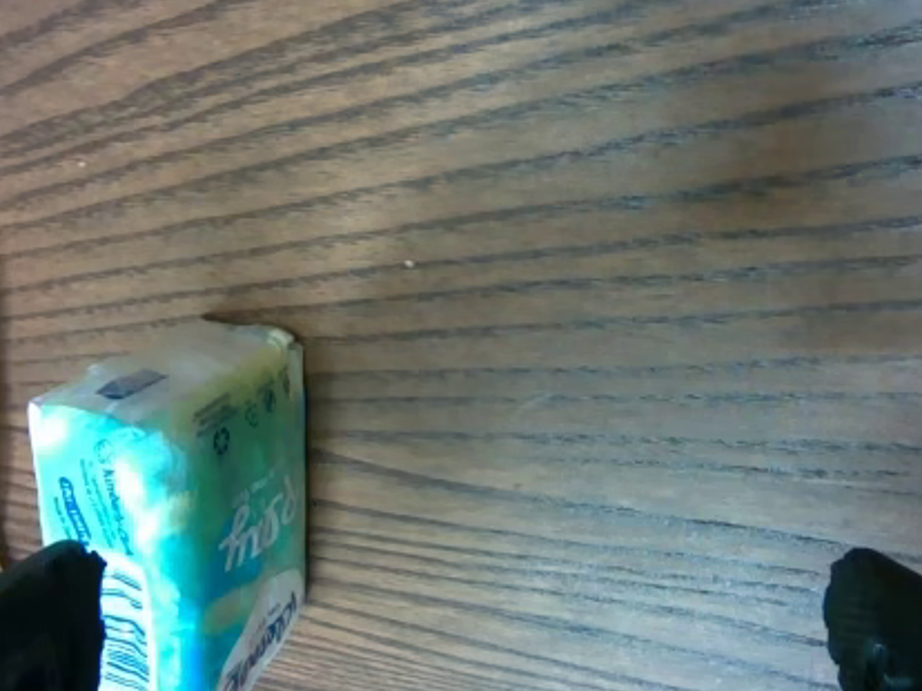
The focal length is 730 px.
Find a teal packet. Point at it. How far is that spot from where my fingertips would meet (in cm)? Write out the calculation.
Where the fingertips would meet: pixel (482, 583), depth ≈ 9.5 cm
Teal packet: pixel (170, 433), depth ≈ 11.6 cm
Forward = object depth - fingertip depth = 11.6 - 9.5 = 2.1 cm
Right of the fingertips ≈ -5.0 cm
Down from the fingertips ≈ -1.6 cm
Distance = √(forward² + right² + down²) = √(2.1² + (-5.0)² + (-1.6)²) = 5.7 cm
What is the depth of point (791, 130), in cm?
11.3
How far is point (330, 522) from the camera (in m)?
0.168
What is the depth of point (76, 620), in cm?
9.0
